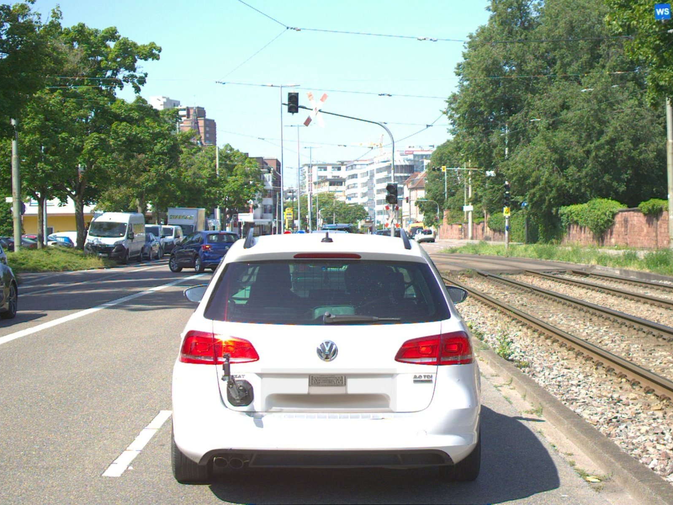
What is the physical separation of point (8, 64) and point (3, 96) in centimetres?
180

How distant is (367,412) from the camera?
709cm

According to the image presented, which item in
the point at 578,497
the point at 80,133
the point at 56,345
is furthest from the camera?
the point at 80,133

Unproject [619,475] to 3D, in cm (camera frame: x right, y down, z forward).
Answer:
(171, 134, 869)

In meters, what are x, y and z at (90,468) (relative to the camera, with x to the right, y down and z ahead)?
(-1.50, 1.31, 8.83)

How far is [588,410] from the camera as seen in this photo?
11.4 m

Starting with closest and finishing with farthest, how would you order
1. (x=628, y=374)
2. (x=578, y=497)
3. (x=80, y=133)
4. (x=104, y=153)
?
1. (x=578, y=497)
2. (x=628, y=374)
3. (x=80, y=133)
4. (x=104, y=153)

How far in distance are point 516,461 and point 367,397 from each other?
2.42 meters

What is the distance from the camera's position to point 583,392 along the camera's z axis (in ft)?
41.7

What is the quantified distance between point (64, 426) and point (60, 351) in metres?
6.70

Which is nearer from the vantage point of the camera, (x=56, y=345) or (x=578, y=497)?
(x=578, y=497)

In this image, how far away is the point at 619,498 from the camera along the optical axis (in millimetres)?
8087

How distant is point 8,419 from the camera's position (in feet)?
35.9

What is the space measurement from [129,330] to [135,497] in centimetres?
1237

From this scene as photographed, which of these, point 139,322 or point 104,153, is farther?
point 104,153

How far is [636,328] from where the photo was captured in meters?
21.5

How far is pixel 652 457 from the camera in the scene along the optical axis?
9.13 m

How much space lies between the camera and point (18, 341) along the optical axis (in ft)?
61.6

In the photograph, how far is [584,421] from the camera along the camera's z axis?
1043cm

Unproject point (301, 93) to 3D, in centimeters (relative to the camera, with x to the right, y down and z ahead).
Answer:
(-126, -575, 5241)

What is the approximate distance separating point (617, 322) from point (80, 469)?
1517 centimetres

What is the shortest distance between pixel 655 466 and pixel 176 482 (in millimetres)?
2951
